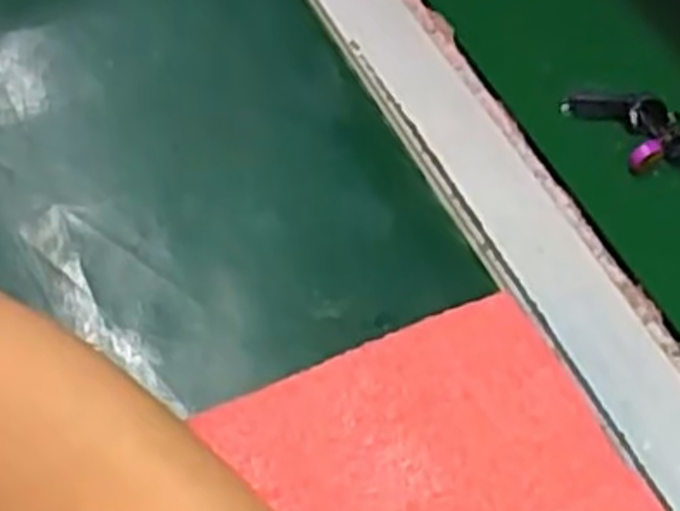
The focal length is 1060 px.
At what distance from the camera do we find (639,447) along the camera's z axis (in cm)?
31.2

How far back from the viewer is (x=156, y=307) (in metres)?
0.342

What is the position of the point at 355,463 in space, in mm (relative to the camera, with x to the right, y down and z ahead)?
(4, 58, 299)

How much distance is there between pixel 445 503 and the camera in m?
0.291

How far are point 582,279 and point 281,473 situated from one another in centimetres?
11.8

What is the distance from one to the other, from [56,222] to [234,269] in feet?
0.210

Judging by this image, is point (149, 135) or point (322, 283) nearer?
point (322, 283)

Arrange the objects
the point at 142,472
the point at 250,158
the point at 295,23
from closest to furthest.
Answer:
the point at 142,472 → the point at 250,158 → the point at 295,23

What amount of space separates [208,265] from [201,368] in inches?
1.37

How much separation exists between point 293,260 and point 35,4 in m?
0.170

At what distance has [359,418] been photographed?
0.306 meters

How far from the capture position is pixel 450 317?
328 mm

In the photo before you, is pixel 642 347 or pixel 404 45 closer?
pixel 642 347

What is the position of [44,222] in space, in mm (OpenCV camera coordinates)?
(-99, -11, 361)

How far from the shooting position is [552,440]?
30.4cm

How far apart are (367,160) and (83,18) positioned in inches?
5.33

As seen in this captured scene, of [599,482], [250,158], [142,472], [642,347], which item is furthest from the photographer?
[250,158]

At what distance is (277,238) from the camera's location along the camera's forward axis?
35.6 cm

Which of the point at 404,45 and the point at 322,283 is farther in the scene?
the point at 404,45

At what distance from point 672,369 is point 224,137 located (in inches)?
6.81

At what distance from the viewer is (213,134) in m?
0.383

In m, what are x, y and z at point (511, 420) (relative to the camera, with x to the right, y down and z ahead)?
(0.049, 0.047, 0.306)

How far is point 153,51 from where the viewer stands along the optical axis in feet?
1.349
